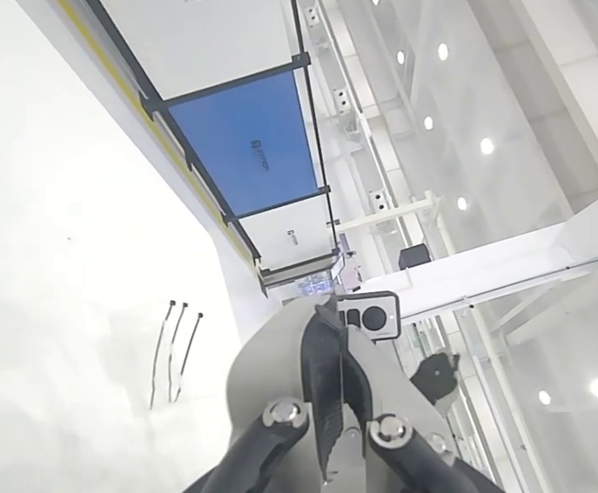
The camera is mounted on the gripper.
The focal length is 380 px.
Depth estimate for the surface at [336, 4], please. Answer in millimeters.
6031 millimeters
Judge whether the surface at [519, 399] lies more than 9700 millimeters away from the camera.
no
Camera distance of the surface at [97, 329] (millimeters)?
318 millimeters
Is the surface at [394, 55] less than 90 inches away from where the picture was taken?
no
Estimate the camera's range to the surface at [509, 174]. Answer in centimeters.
411.2 centimeters
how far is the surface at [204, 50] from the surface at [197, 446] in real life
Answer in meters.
1.833 meters
